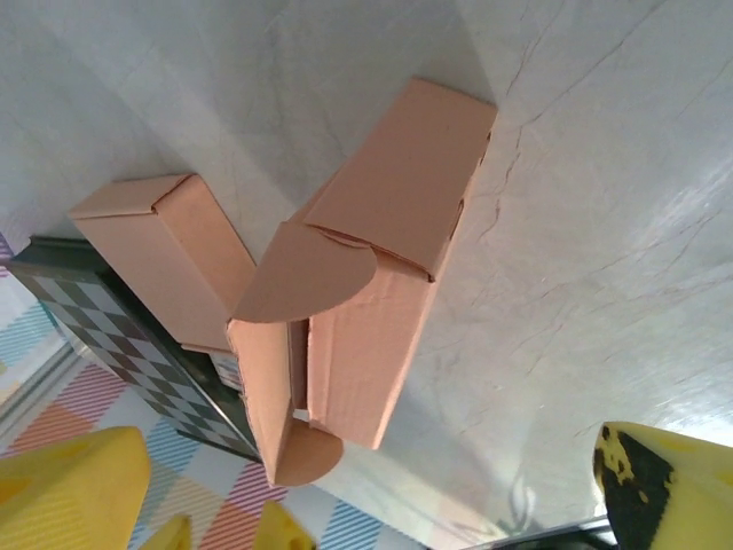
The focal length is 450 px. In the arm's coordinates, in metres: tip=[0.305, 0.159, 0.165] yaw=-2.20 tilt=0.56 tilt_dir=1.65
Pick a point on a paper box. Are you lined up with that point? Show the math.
Paper box: pixel (367, 309)
Going straight down, the gripper lands at: (459, 250)
Gap right in the image ≈ -0.024 m
Gap up in the image ≈ -0.023 m
Image right, in the arm's axes = (cos(yaw), sin(yaw)) = (cos(-2.20), sin(-2.20)) = (-0.589, -0.808)
Image up, in the arm's axes = (-sin(yaw), cos(yaw)) = (0.808, -0.589)
Move = gap right × image right + gap up × image up = -0.024 × (-0.589, -0.808) + (-0.023) × (0.808, -0.589) = (-0.004, 0.033) m
Target = tip + move = (0.305, 0.159) + (-0.004, 0.033) = (0.301, 0.192) m
Distance to move = √((-0.004)² + 0.033²) = 0.033 m
Lined up (within 0.02 m)? 0.033 ≥ 0.02, so no
